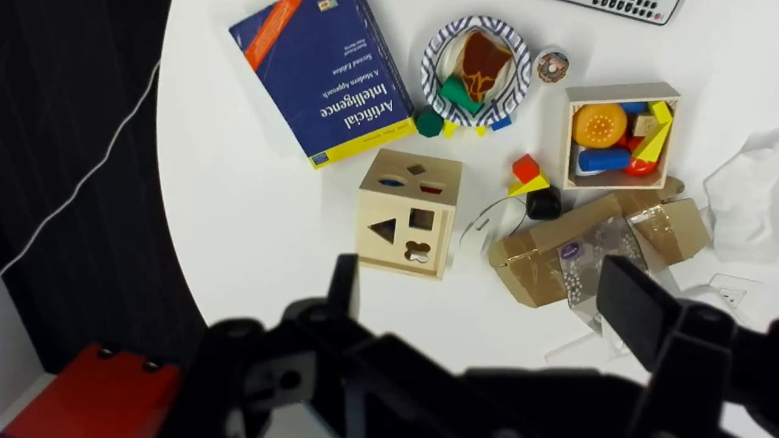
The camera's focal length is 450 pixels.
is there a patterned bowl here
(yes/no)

Yes.

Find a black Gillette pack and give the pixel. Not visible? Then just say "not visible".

not visible

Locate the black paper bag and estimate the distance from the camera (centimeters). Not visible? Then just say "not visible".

not visible

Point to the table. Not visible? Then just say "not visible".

(274, 244)

